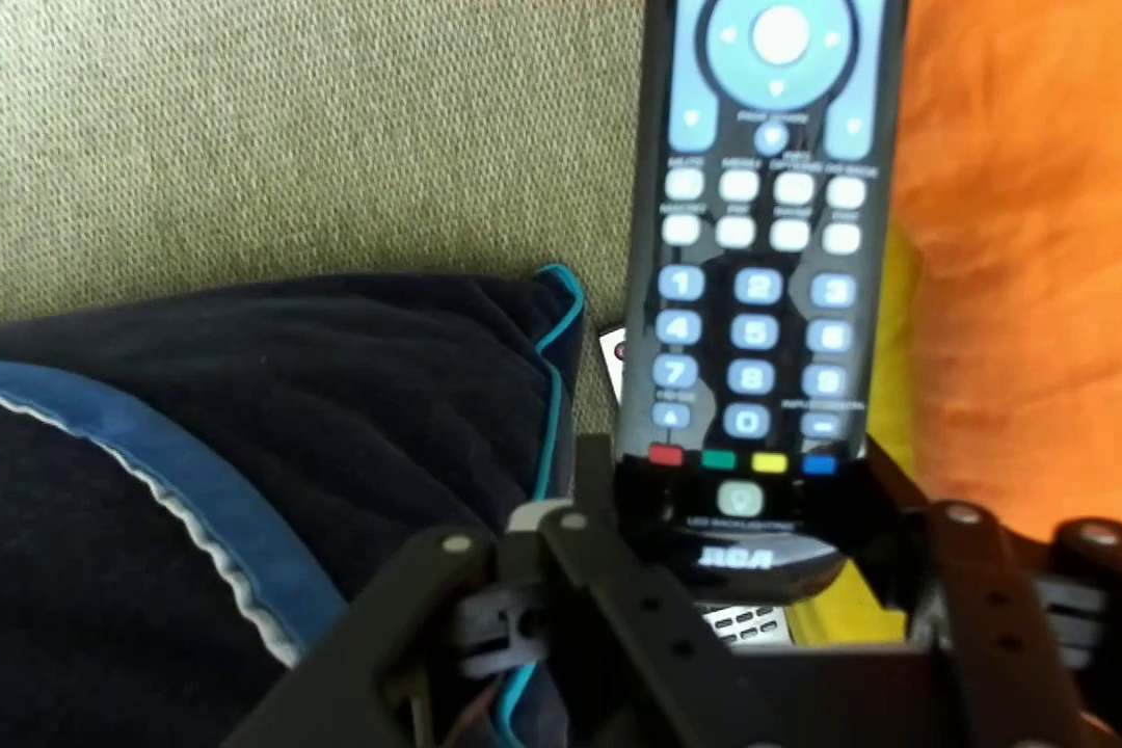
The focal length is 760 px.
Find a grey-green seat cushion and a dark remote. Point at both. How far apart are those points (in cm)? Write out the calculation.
Grey-green seat cushion: at (178, 147), depth ~ 30.7 cm
Dark remote: at (769, 71), depth ~ 13.3 cm
Gap across the image ~ 20.0 cm
Depth gap = 30.7 - 13.3 = 17.4 cm
Distance = sqrt(gap across the image**2 + depth gap**2) = sqrt(20.0**2 + 17.4**2) = 26.5 cm
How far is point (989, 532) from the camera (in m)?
0.120
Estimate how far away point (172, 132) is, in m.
0.306
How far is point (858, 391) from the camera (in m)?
0.144
